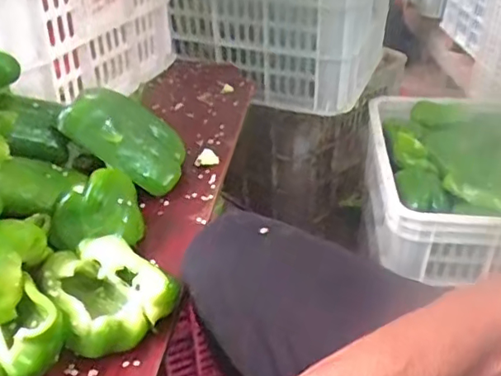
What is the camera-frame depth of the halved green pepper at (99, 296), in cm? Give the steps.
Edge pixels: (65, 344), (179, 293)
True size across the line of sight ~ 9.7 cm
Size in the image = sqrt((179 - 65)**2 + (344 - 293)**2) = 125 px
Focal length ~ 540 px
Depth = focal length * true size / size in the image = 540 * 9.7 / 125 = 41.9 cm
